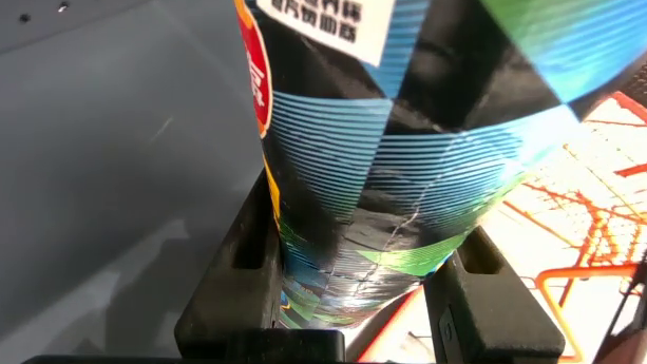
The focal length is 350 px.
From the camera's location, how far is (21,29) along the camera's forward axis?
221 mm

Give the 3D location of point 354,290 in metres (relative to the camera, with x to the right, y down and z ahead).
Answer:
(0.008, 0.028, 0.089)

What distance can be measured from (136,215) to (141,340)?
0.067 meters

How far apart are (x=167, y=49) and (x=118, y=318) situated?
0.186 m

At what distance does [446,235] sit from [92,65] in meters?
0.260

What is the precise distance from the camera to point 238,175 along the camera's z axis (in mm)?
223

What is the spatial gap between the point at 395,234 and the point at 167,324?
15.6 centimetres

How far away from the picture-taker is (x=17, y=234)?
178 millimetres

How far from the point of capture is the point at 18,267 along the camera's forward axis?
0.563 feet

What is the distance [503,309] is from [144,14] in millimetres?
299

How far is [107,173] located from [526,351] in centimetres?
21.9

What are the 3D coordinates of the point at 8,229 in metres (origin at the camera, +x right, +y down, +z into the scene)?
(-0.164, 0.025, 0.178)

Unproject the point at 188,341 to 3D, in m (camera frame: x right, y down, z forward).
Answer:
(-0.027, 0.031, 0.067)

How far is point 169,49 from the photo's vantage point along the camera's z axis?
25.4 centimetres

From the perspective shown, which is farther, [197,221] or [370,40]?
[197,221]

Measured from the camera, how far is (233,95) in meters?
0.252

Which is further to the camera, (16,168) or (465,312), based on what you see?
(16,168)

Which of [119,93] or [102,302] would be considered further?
[119,93]

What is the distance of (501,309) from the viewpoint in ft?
0.245

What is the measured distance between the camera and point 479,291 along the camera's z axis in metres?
0.078

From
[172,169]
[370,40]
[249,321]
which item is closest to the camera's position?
[370,40]

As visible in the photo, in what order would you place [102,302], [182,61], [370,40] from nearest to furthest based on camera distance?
[370,40] → [102,302] → [182,61]

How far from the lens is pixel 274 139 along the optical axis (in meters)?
0.063
